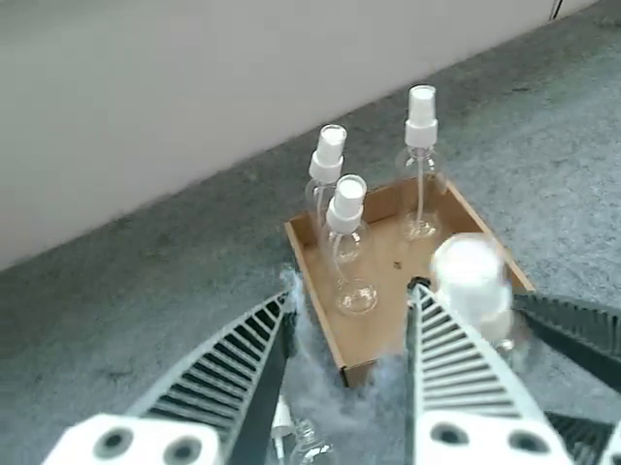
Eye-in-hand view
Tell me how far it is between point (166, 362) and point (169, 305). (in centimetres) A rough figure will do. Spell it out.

Six centimetres

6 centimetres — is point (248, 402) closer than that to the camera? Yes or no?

No

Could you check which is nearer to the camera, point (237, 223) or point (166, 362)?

Point (166, 362)

